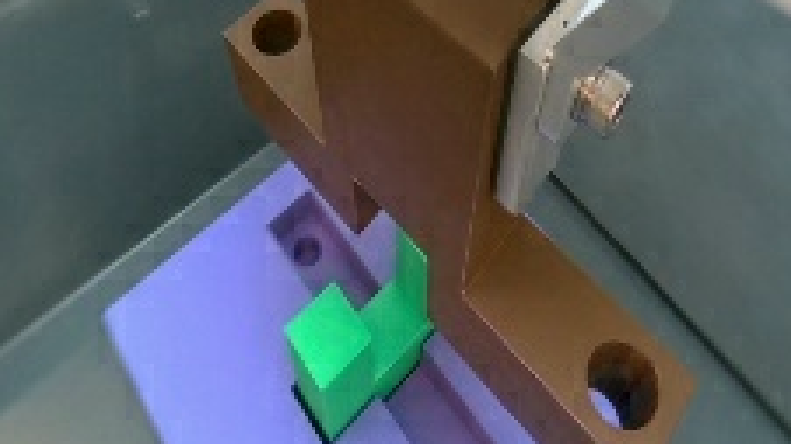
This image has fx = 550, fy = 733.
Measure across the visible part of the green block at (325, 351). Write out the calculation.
True span: about 5.6 cm
Opposite edges: (300, 316), (363, 404)
Span in pixels = sqrt((363 - 300)^2 + (404 - 316)^2) = 108 px
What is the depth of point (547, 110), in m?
0.110
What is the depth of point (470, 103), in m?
0.112
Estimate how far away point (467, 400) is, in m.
0.298
